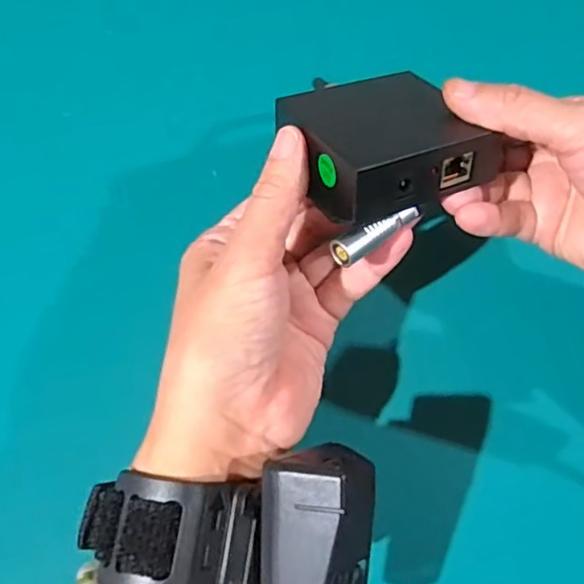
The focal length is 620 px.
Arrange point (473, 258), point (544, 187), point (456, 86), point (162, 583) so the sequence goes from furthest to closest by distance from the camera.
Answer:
point (473, 258) > point (544, 187) > point (456, 86) > point (162, 583)

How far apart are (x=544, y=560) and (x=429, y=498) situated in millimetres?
54

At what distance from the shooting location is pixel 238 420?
22.4 centimetres

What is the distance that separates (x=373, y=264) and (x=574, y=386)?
4.63 inches

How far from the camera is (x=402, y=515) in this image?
0.901 feet

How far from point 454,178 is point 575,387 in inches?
4.69

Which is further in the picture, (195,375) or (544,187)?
(544,187)

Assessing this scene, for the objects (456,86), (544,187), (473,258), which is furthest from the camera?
(473,258)

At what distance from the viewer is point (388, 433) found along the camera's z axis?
288 millimetres

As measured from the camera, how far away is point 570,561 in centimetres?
26.0

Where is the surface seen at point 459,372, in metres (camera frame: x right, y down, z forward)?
(0.082, 0.039, 0.294)

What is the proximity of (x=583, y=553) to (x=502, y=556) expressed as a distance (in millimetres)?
35

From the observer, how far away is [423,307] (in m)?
0.308

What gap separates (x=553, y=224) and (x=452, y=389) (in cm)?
9.1

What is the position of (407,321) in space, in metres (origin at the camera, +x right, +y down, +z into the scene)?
(0.059, 0.014, 0.307)

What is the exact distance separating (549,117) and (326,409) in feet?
0.534

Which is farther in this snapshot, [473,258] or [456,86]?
[473,258]

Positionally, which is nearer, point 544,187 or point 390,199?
point 390,199

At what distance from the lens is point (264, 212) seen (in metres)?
0.232

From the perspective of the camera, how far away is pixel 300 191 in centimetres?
23.8

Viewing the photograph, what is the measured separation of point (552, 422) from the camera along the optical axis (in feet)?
0.909

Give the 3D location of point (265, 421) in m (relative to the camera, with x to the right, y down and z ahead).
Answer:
(-0.008, 0.046, 0.229)

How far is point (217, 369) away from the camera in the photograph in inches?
8.63
